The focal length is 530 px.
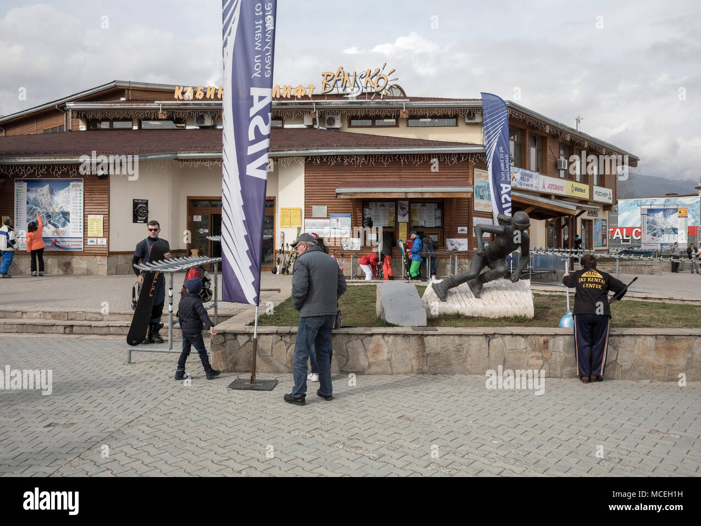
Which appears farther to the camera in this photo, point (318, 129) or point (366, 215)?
point (318, 129)

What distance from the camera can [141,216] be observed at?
18.6 metres

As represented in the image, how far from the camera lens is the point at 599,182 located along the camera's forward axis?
34.4 metres

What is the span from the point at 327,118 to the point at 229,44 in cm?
1780

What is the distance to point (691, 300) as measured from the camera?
11114mm

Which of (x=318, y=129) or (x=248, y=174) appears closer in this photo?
(x=248, y=174)

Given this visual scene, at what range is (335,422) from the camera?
16.9 ft

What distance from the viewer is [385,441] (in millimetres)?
4608

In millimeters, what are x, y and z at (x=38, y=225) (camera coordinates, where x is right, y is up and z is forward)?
(-10051, 1193, 16985)

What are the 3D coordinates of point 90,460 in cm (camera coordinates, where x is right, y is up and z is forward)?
(-202, -154, 412)

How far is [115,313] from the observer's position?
33.6 feet

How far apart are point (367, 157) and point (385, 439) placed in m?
14.9

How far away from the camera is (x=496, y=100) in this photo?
47.8 ft

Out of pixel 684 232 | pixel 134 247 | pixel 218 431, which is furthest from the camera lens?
pixel 684 232

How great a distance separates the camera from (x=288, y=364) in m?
7.14

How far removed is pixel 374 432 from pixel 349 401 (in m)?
1.06

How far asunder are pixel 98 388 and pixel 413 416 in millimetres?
3713

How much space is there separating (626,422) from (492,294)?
157 inches

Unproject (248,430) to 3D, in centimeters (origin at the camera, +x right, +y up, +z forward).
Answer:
(-94, -154, 486)

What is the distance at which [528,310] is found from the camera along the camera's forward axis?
867 cm

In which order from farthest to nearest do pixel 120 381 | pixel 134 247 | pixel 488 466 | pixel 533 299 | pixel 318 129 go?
pixel 318 129
pixel 134 247
pixel 533 299
pixel 120 381
pixel 488 466

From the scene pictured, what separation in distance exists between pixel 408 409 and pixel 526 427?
122cm
